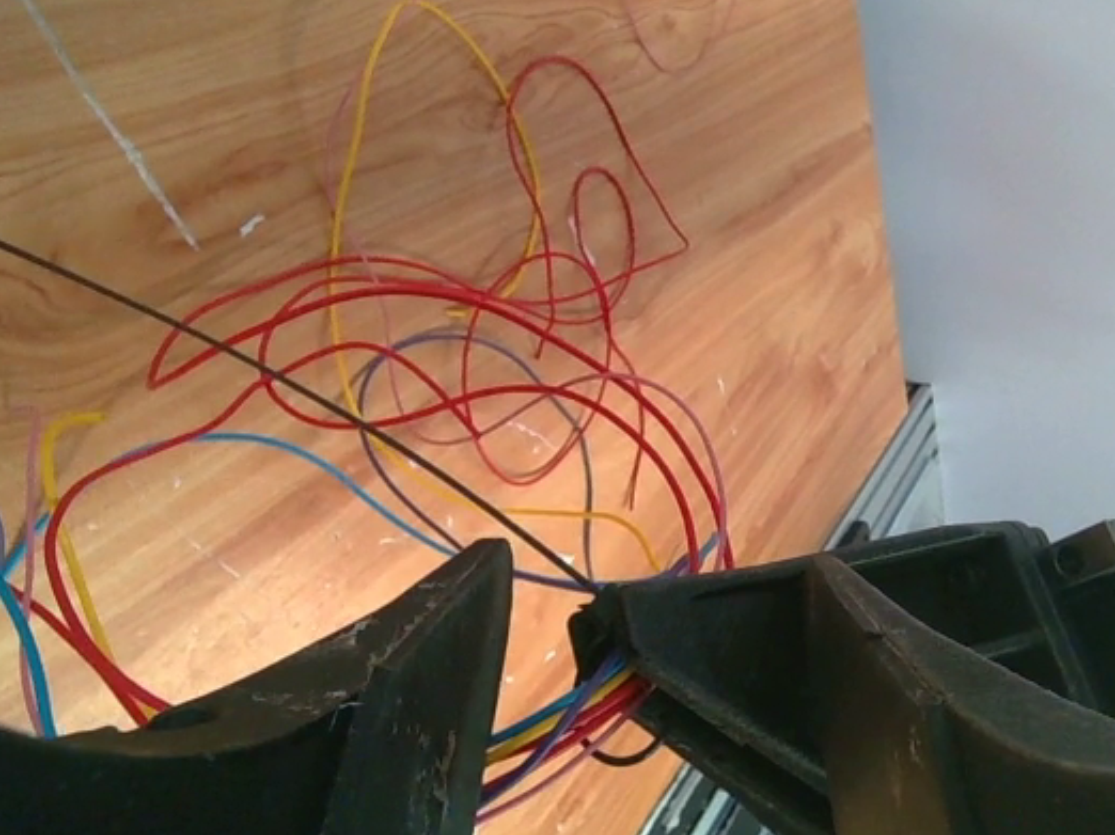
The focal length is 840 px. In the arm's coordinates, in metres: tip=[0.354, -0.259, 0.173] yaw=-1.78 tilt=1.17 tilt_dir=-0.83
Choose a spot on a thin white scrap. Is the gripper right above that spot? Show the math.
Thin white scrap: at (56, 43)
Spot straight below the gripper: (652, 561)
Error right in the picture ≈ -0.042 m
Error up in the picture ≈ 0.117 m
Picture right, in the arm's axes = (cos(yaw), sin(yaw)) = (cos(-1.78), sin(-1.78)) = (-0.208, -0.978)
Picture up, in the arm's axes = (-sin(yaw), cos(yaw)) = (0.978, -0.208)
Move = error right × picture right + error up × picture up = -0.042 × (-0.208, -0.978) + 0.117 × (0.978, -0.208) = (0.123, 0.017) m
Goal = tip + move = (0.354, -0.259) + (0.123, 0.017) = (0.477, -0.242) m
Length of the move = √(0.123² + 0.017²) = 0.124 m
Lined up (within 0.02 m)? 0.124 ≥ 0.02, so no
